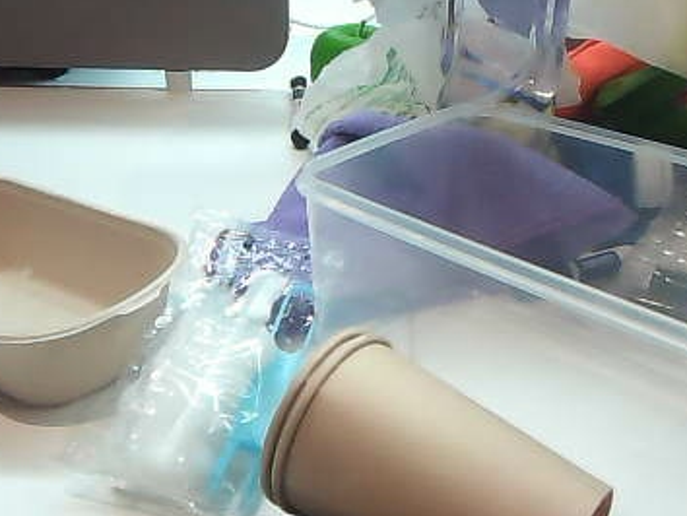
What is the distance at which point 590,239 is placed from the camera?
1.460ft

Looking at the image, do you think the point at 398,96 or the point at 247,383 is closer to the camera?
the point at 247,383

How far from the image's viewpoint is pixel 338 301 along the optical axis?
367mm

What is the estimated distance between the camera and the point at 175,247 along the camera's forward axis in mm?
422

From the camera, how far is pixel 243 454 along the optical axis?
13.38 inches

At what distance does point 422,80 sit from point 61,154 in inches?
11.07

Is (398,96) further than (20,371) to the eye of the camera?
Yes

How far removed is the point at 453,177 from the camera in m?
0.45

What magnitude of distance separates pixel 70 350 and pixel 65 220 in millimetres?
123

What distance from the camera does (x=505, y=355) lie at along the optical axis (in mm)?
321

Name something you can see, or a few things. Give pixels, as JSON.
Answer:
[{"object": "box", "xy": [606, 278]}]

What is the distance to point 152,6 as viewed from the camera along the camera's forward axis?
74.7cm

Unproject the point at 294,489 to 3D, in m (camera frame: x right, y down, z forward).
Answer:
(-0.017, 0.078, 0.299)

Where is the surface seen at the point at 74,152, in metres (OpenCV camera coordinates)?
(-0.202, -0.079, 0.657)

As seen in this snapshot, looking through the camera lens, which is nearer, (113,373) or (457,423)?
(457,423)

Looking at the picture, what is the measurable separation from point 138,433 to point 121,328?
5.9cm

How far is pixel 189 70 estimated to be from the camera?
782 mm

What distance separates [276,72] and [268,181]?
261 millimetres
